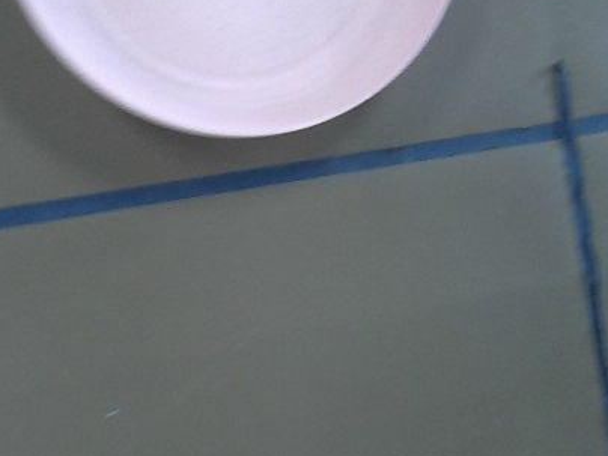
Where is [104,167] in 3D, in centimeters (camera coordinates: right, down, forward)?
(-9.9, -3.0, 34.5)

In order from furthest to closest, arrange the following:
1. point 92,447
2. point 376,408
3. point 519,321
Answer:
point 519,321
point 376,408
point 92,447

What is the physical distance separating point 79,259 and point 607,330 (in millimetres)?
289

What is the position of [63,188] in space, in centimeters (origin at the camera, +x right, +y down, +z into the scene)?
(-11.8, -1.9, 33.9)

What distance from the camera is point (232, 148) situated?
363 millimetres

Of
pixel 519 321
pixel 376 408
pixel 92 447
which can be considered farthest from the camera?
pixel 519 321

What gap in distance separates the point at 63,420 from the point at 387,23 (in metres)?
0.257

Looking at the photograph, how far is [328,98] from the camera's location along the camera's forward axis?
1.162 ft

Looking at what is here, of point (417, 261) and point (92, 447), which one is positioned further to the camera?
point (417, 261)

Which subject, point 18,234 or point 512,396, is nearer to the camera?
point 18,234

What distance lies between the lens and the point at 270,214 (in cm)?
36.3

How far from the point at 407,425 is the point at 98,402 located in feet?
0.521

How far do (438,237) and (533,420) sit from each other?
0.112 meters

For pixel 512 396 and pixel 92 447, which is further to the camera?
pixel 512 396

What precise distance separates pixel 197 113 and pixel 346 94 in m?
0.075

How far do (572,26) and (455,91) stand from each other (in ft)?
0.275

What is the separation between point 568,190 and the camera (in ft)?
1.332

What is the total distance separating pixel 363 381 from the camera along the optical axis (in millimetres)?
363

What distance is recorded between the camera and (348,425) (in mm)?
358

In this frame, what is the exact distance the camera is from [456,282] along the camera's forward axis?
0.383 m

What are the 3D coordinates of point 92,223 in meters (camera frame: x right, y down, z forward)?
(-0.104, -0.002, 0.340)

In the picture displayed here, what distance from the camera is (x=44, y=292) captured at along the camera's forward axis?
1.083ft

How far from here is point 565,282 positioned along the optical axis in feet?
1.307
